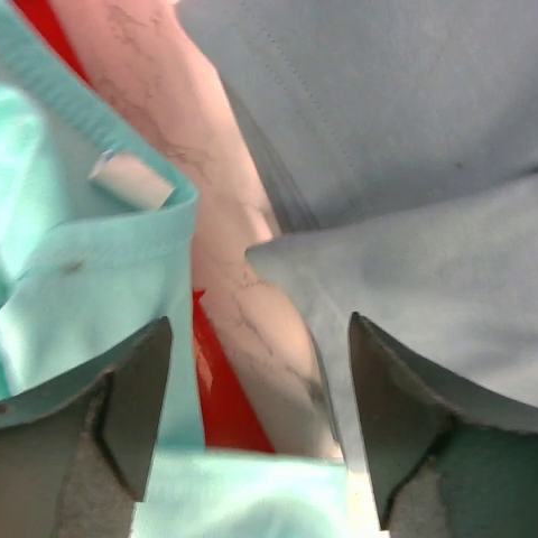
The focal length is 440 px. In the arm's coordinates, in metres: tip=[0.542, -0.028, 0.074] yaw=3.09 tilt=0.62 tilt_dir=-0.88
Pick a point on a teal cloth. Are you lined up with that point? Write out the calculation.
Teal cloth: pixel (36, 269)
Going straight down, the gripper lands at: (314, 264)
Offset right in the image ≈ -0.053 m
Offset up in the image ≈ 0.026 m
Image right, in the arm's axes = (cos(yaw), sin(yaw)) = (cos(3.09), sin(3.09)) = (-0.999, 0.052)
Image up, in the arm's axes = (-sin(yaw), cos(yaw)) = (-0.052, -0.999)
Move = offset right × image right + offset up × image up = -0.053 × (-0.999, 0.052) + 0.026 × (-0.052, -0.999) = (0.052, -0.029) m
Target = tip + move = (0.542, -0.028) + (0.052, -0.029) = (0.594, -0.057) m
Distance to move = √(0.052² + (-0.029)²) = 0.060 m
Lined up (within 0.02 m)? 0.060 ≥ 0.02, so no
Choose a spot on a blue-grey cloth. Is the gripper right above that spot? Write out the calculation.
Blue-grey cloth: pixel (434, 133)
Going straight down, the gripper lands at: (314, 264)
Offset right in the image ≈ 0.042 m
Offset up in the image ≈ 0.058 m
Image right, in the arm's axes = (cos(yaw), sin(yaw)) = (cos(3.09), sin(3.09)) = (-0.999, 0.052)
Image up, in the arm's axes = (-sin(yaw), cos(yaw)) = (-0.052, -0.999)
Move = offset right × image right + offset up × image up = 0.042 × (-0.999, 0.052) + 0.058 × (-0.052, -0.999) = (-0.045, -0.056) m
Target = tip + move = (0.542, -0.028) + (-0.045, -0.056) = (0.497, -0.084) m
Distance to move = √((-0.045)² + (-0.056)²) = 0.072 m
Lined up (within 0.02 m)? 0.072 ≥ 0.02, so no
